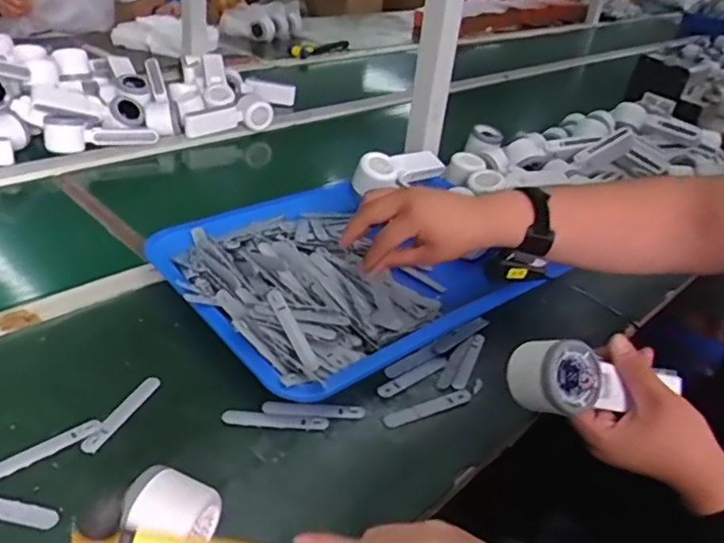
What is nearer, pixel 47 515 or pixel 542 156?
pixel 47 515

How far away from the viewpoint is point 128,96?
1081 millimetres

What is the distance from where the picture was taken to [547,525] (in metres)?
0.62

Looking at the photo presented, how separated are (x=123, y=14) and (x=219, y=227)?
5.156 ft

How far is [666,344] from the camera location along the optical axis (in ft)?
2.52

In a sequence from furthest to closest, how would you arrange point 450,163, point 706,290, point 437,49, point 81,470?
point 450,163, point 437,49, point 706,290, point 81,470

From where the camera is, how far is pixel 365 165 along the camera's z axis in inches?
34.93

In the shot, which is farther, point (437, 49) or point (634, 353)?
point (437, 49)

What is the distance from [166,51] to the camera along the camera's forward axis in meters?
1.56

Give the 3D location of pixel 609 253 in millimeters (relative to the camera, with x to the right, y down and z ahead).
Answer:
(353, -25, 878)

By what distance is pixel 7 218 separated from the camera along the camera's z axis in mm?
998

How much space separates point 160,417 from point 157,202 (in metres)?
0.62

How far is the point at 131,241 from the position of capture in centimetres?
80.3

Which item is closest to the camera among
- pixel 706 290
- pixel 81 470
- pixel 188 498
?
pixel 188 498

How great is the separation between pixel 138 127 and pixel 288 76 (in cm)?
79.2

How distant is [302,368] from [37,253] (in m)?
0.67

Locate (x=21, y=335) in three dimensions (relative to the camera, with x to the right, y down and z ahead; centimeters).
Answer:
(-34.3, 6.4, 62.0)

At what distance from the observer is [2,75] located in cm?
98.5

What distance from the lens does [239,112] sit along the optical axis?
115.4cm

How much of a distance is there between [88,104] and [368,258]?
638 millimetres

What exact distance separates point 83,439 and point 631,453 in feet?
1.51

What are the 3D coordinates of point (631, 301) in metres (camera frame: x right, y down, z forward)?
(0.334, 0.038, 0.761)

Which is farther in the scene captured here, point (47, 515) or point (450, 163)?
point (450, 163)
